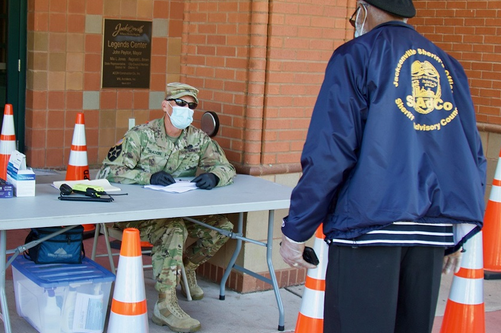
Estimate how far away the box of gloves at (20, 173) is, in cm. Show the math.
Opposite edges: (17, 150), (17, 197)
True span ≈ 27.1 cm
Span in pixels = 197 − 150 = 47 px
Focal length ≈ 750 px
Depth = focal length × true span ÷ span in pixels = 750 × 27.1 ÷ 47 = 432.4 cm
